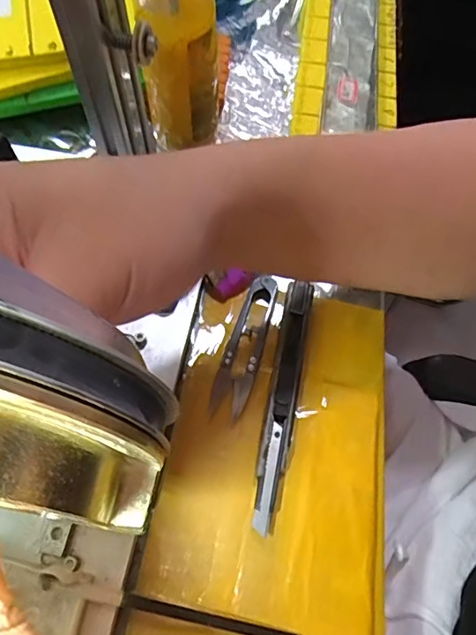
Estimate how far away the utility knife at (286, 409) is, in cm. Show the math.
Edge pixels: (302, 282), (260, 535)
True size parallel to the image plane ~ 15.5 cm
Size in pixels = sqrt((302 - 260)**2 + (535 - 282)**2) = 256 px
Focal length ~ 490 px
Distance from the camera = focal length * true size / size in pixels = 490 * 15.5 / 256 = 29.7 cm
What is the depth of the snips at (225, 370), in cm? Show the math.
Edge pixels: (258, 277), (212, 415)
True size parallel to the image plane ~ 9.4 cm
Size in pixels = sqrt((258 - 212)**2 + (415 - 277)**2) = 145 px
Distance from the camera = focal length * true size / size in pixels = 490 * 9.4 / 145 = 31.8 cm
